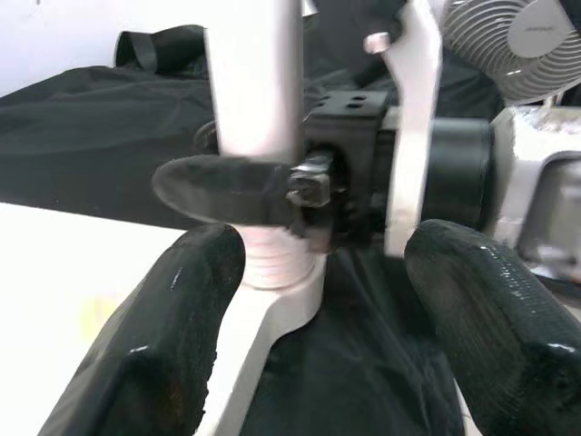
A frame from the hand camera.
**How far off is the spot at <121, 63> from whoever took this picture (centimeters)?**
57.4

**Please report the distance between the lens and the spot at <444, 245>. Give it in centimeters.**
7.8

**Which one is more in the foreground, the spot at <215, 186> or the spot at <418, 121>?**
spot at <418, 121>

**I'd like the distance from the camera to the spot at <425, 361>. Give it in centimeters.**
16.8

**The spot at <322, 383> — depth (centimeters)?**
16.5

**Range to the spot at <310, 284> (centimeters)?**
19.3

